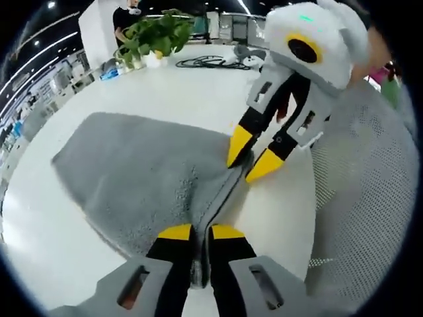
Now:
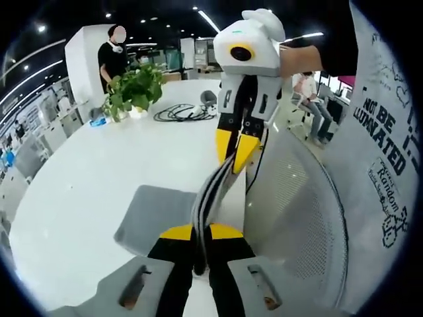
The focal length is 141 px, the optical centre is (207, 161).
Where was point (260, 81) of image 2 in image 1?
moved
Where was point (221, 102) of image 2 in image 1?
moved
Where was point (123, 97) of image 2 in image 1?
[140, 40]
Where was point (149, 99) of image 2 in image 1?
[172, 43]
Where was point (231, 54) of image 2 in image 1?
moved
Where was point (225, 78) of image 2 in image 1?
moved
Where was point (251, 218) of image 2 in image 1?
[325, 193]
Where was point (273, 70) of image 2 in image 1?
moved
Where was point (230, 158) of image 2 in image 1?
moved
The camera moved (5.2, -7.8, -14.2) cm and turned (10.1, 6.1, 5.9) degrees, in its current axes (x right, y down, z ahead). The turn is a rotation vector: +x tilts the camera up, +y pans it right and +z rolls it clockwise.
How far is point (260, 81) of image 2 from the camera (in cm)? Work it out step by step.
Match in image 1: it moved, so can't triangulate
Estimated depth ≈ 15.0 cm
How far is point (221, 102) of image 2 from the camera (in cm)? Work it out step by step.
Match in image 1: it moved, so can't triangulate
Estimated depth ≈ 17.7 cm
